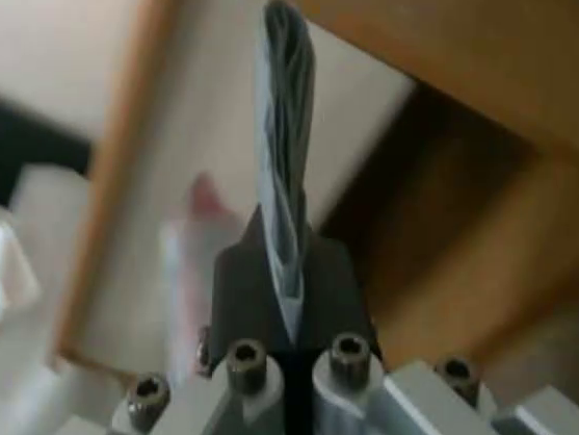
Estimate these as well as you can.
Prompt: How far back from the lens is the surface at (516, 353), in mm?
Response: It's roughly 543mm from the lens.

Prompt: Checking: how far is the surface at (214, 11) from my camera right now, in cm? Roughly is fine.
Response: Close to 29cm.

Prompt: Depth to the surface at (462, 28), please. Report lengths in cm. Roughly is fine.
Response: That's 37cm.

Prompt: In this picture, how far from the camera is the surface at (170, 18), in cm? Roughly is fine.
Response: Depth: 27cm.

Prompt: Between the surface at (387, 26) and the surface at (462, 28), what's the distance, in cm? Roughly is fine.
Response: Approximately 9cm.

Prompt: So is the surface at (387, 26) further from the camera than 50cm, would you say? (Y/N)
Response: N

